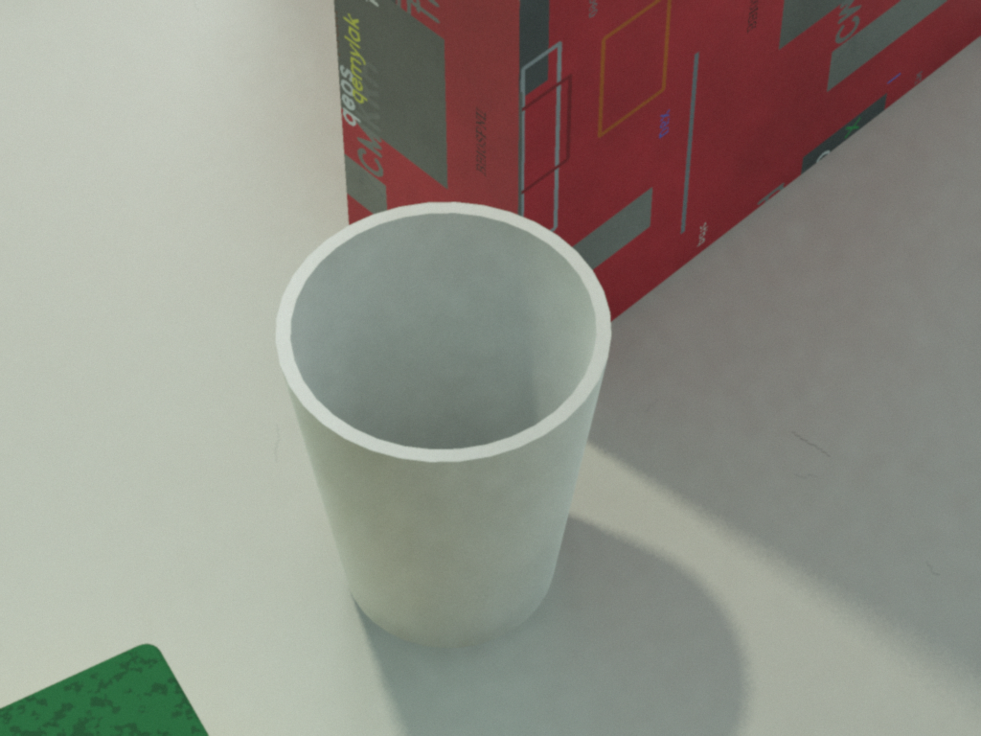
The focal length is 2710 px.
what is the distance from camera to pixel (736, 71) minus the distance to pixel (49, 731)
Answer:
0.08 m.
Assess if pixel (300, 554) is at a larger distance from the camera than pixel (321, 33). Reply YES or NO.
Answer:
NO.
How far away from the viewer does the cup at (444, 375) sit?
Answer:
0.61 m.
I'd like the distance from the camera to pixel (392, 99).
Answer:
0.61 m.
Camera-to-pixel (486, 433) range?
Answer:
0.62 m.
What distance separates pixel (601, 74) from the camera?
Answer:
0.59 m.
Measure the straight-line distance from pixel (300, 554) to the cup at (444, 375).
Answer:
0.05 m.
